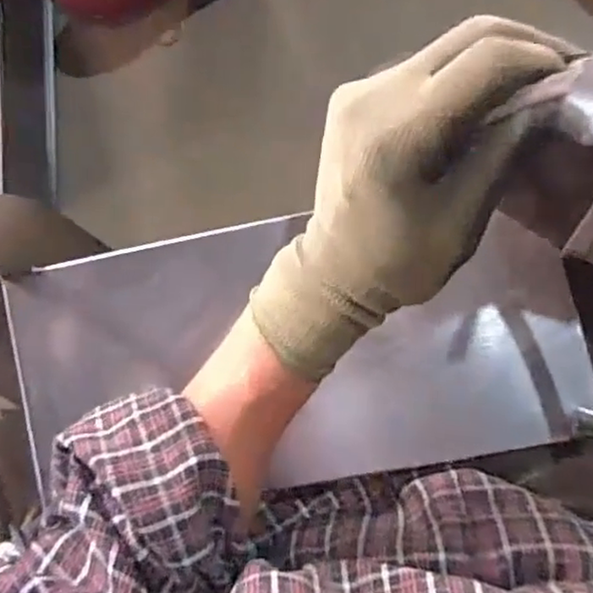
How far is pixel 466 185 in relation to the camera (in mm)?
237

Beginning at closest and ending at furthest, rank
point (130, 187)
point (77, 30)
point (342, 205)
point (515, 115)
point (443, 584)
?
point (515, 115) < point (342, 205) < point (443, 584) < point (130, 187) < point (77, 30)

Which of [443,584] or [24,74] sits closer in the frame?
[443,584]

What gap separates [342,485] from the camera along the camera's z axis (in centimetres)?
41.6

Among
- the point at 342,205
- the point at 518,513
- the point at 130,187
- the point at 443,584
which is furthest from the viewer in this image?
the point at 130,187

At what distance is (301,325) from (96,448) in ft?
0.356

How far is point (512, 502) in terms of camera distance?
351 mm

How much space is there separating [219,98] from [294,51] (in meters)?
0.111

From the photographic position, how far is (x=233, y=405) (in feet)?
1.011

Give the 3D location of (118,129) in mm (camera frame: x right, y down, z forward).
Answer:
(-211, -197, 767)

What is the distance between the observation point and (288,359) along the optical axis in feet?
0.977

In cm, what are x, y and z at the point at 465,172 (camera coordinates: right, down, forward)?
(5.8, -4.3, 23.4)

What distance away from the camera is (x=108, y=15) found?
2.539ft

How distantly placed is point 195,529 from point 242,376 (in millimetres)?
67

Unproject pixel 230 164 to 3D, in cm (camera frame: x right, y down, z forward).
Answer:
(-7.5, -15.0, 74.4)

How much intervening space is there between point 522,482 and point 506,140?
0.718ft

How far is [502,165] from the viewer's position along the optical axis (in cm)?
23.1

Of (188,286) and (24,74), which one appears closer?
(188,286)

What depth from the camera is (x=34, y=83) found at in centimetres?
85.3

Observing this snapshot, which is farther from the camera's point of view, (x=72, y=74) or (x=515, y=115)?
(x=72, y=74)

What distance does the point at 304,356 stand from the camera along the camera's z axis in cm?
29.8

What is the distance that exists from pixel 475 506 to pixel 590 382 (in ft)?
0.303

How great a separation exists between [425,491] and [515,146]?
20.8 centimetres
